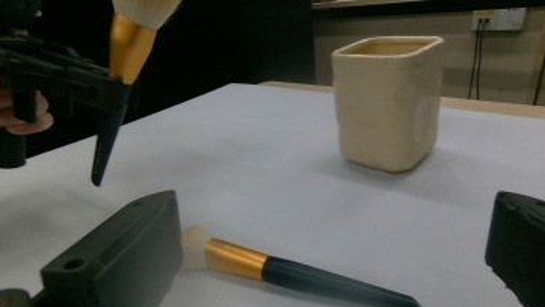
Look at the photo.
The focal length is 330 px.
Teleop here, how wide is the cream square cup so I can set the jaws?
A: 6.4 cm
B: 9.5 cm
B
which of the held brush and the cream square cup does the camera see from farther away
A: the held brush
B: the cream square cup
B
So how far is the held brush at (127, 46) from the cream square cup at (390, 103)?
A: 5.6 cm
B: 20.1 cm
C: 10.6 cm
B
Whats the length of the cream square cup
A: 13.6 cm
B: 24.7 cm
A
